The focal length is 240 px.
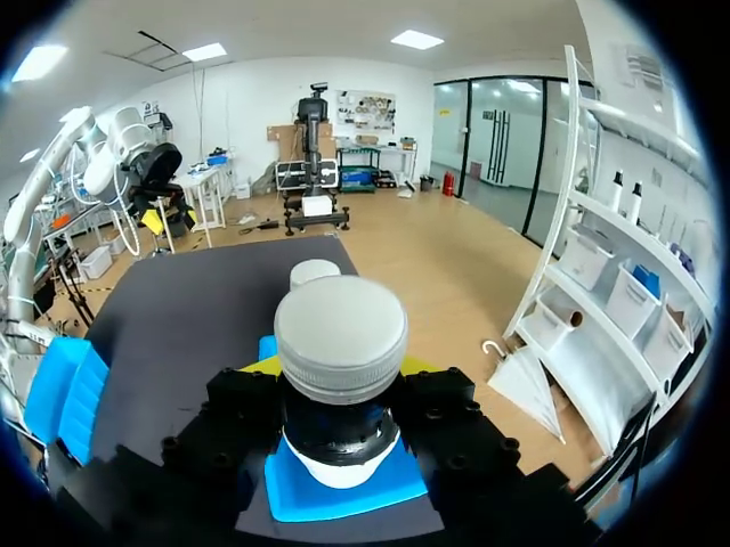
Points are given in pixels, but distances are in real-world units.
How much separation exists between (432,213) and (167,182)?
3.17 metres

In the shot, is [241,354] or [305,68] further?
[305,68]

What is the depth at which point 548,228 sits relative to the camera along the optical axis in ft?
7.58

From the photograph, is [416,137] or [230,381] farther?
[416,137]

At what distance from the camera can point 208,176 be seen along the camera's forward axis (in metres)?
1.95

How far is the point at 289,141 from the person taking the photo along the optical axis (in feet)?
11.20

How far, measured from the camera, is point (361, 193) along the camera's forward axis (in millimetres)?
3774

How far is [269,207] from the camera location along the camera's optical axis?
3.11 m

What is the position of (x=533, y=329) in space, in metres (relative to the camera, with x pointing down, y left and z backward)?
(0.360, -1.032, -1.053)

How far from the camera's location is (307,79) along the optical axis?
122.24 inches

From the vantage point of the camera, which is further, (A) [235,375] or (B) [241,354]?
(B) [241,354]

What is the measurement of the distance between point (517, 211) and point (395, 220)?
6.055ft

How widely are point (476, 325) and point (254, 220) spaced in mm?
2610

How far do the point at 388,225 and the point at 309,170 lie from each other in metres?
1.08

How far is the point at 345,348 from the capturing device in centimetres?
6.5

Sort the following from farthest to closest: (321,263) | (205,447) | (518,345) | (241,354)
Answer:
(518,345) > (241,354) > (321,263) > (205,447)

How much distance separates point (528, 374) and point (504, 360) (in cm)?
17.3

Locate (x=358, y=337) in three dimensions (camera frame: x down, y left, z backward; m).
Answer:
(0.021, -0.002, -0.068)

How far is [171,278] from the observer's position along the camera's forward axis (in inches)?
19.21

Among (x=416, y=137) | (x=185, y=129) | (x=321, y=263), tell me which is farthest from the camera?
(x=416, y=137)

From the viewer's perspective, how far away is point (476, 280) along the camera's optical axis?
184.7 cm

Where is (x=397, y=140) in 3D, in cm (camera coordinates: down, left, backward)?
(-240.6, -87.3, -410.4)

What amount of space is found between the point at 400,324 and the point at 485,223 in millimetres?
3443
